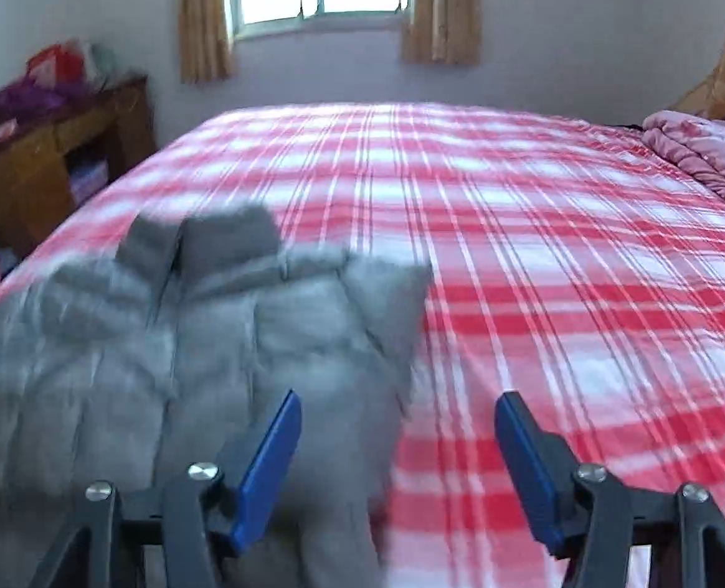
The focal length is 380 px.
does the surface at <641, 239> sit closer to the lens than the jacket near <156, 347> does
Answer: Nope.
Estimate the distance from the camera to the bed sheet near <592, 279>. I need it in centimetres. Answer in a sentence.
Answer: The bed sheet near <592, 279> sits 35.9 centimetres from the camera.
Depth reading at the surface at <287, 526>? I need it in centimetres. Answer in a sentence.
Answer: The surface at <287, 526> lies at roughly 16.7 centimetres from the camera.
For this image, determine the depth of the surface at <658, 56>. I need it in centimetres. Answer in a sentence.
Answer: In camera coordinates, the surface at <658, 56> has a depth of 137.1 centimetres.
